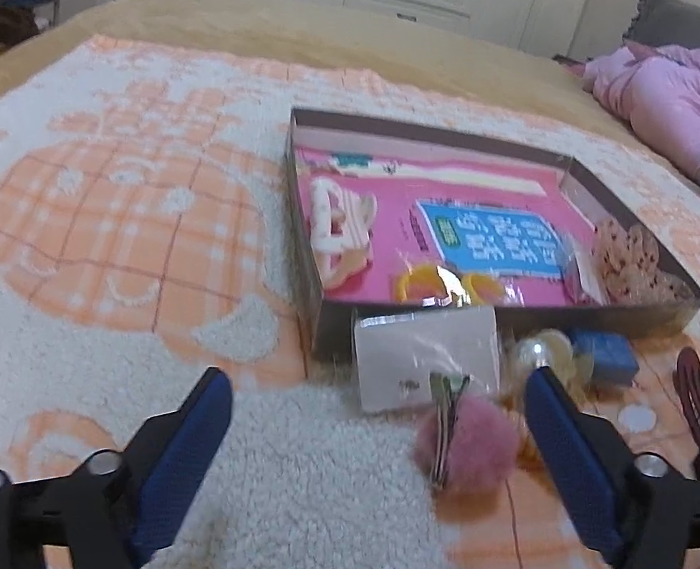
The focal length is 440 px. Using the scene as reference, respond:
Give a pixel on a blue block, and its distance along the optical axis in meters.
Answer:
[606,355], 0.213 meters

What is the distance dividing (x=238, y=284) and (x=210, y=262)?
2.2 cm

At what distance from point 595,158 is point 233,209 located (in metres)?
0.541

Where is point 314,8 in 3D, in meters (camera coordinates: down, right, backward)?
(-0.883, -0.125, -1.219)

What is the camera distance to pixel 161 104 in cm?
38.7

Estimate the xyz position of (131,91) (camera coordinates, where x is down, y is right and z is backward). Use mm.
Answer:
(-203, -238, -400)

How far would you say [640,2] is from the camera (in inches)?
61.83

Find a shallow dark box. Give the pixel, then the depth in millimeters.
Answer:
(520, 319), 210 millimeters

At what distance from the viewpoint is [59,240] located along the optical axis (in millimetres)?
223

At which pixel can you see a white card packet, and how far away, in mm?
[427,355], 184 mm

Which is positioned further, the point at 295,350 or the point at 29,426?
the point at 295,350

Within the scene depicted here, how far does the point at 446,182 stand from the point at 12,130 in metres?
0.403

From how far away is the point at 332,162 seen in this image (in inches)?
14.18

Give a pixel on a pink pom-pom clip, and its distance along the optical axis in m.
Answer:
[466, 444], 0.147 m

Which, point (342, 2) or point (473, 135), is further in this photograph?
point (342, 2)

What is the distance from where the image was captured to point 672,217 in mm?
461

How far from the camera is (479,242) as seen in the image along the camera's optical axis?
307 mm

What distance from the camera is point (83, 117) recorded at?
334 mm

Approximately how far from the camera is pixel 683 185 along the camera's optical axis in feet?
2.028

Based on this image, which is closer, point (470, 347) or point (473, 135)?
point (470, 347)

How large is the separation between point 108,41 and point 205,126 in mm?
381
